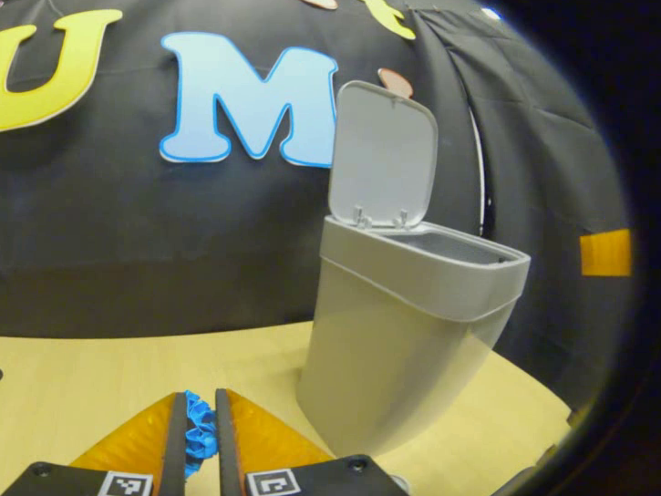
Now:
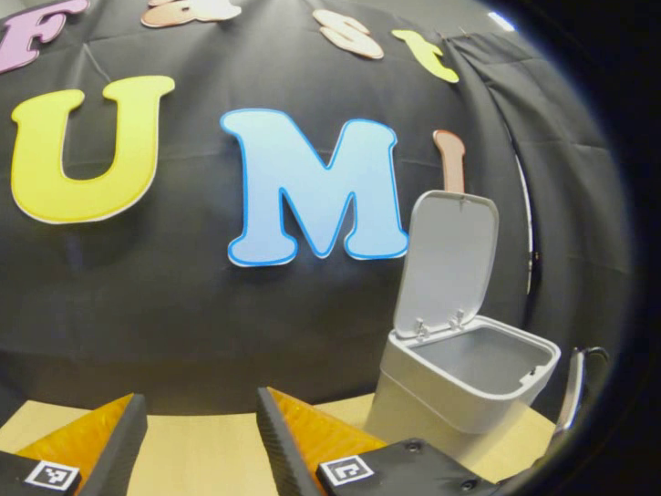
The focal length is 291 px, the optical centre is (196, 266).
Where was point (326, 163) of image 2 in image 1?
[263, 78]
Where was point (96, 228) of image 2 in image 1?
[33, 138]
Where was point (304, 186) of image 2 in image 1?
[240, 94]
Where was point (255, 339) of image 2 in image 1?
[190, 243]
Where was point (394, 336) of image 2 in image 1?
[331, 219]
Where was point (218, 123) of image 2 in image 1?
[159, 43]
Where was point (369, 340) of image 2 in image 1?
[312, 253]
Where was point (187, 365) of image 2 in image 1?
[120, 273]
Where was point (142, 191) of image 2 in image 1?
[78, 97]
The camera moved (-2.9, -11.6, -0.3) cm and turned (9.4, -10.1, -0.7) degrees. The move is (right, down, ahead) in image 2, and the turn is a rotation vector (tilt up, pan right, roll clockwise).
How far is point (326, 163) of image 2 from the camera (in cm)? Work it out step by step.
In image 1: (263, 78)
Lens distortion: too large to triangulate
Estimated depth ≈ 48.8 cm
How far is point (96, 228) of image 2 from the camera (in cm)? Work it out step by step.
In image 1: (33, 138)
Lens distortion: too large to triangulate
Estimated depth ≈ 49.5 cm
